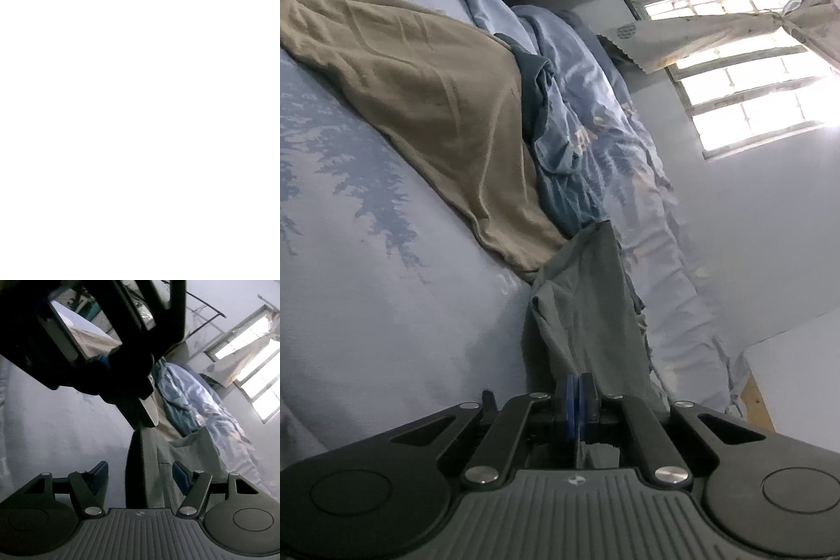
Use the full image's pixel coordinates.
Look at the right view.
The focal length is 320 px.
Tell me how far into the scene the tan garment @ (x=422, y=116) sits, measured from the camera.
1: 0.339 m 2: 0.201 m
Answer:
2
is the camera less than 1.3 m away from the crumpled blue quilt @ (x=593, y=143)
1: Yes 2: No
Answer:
1
Tell me the distance from the camera to the grey-green garment @ (x=585, y=301).
1: 0.377 m 2: 0.255 m
Answer:
1
how far the tan garment @ (x=422, y=116) from the crumpled blue quilt @ (x=593, y=143)
1: 1.447 m 2: 0.782 m 3: 2.677 m 4: 0.423 m
Answer:
2
What's the distance from my viewpoint to the spot at (x=729, y=405)?
1: 0.773 m 2: 0.517 m 3: 1.156 m 4: 1.729 m
Answer:
3
Say which is more distant from the camera: the spot at (x=523, y=296) or the spot at (x=812, y=403).
1: the spot at (x=523, y=296) 2: the spot at (x=812, y=403)
Answer:
2
